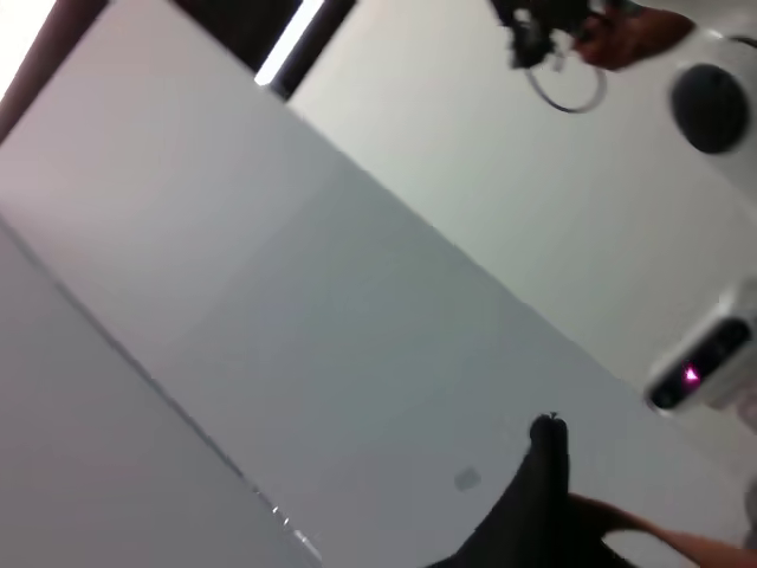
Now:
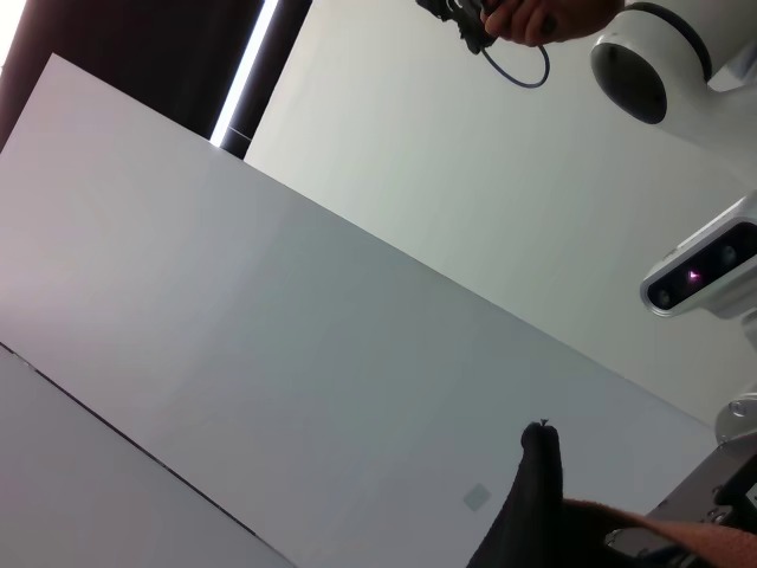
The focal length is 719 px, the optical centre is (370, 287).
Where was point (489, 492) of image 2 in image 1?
[479, 477]
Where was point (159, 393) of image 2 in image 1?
[175, 327]
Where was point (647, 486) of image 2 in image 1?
[637, 498]
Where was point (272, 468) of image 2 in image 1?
[274, 418]
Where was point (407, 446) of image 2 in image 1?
[409, 420]
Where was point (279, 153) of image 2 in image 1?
[314, 117]
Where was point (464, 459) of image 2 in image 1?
[463, 442]
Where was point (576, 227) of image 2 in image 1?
[595, 242]
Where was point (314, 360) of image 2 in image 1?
[332, 321]
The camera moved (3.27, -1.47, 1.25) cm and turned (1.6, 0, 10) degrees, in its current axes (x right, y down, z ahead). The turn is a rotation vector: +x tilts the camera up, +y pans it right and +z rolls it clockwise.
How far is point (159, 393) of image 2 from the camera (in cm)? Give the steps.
Same point in image 1: (175, 327)
Lens distortion: small
With the camera's turn undone = (175, 327) rotated by (-1.6, 0, -10) degrees = (186, 380)
Parallax in x = 186 − 159 = 27 px
Pixels from centre = 186 − 370 = -184 px
Depth = (focal length × move right − pixels from centre × move ahead) / parallax = (719 × 3.27 − (-184) × 1.25) / 27 = (2351.13 − (-230)) / 27 = 2581.13 / 27 = 95.6 cm
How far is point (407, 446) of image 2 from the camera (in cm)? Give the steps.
Same point in image 1: (409, 420)
Lens distortion: small
With the camera's turn undone = (409, 420) rotated by (-1.6, 0, -10) degrees = (434, 432)
Parallax in x = 434 − 407 = 27 px
Pixels from centre = 434 − 370 = 64 px
Depth = (focal length × move right − pixels from centre × move ahead) / parallax = (719 × 3.27 − 64 × 1.25) / 27 = (2351.13 − 80) / 27 = 2271.13 / 27 = 84.1 cm
